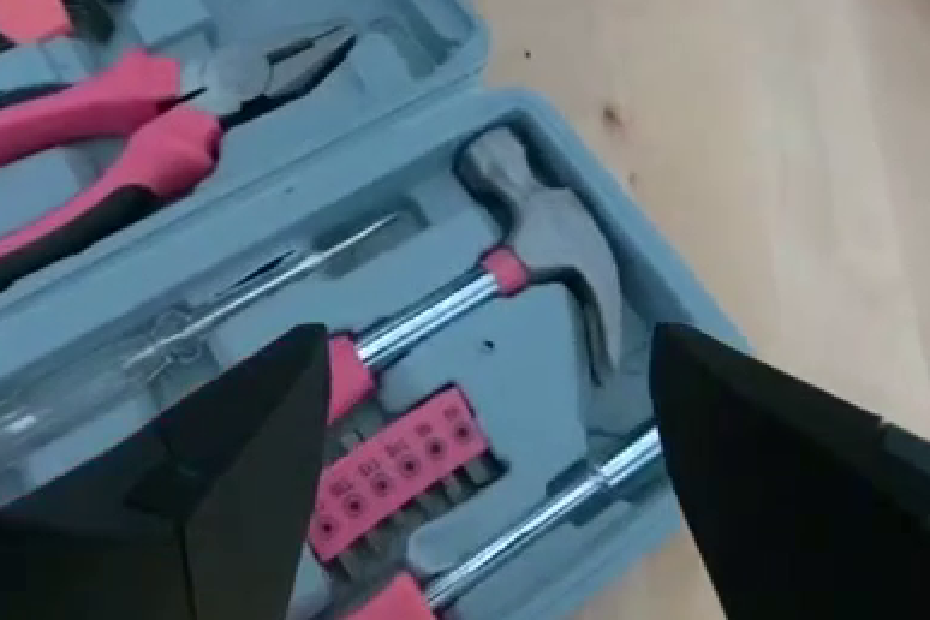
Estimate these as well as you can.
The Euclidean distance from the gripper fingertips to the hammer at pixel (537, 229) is 4.1 in.
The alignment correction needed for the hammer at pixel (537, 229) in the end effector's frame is 0.8 in right and 0.8 in down.
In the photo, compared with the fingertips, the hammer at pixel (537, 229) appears higher.
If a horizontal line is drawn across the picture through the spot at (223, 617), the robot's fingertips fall above it.
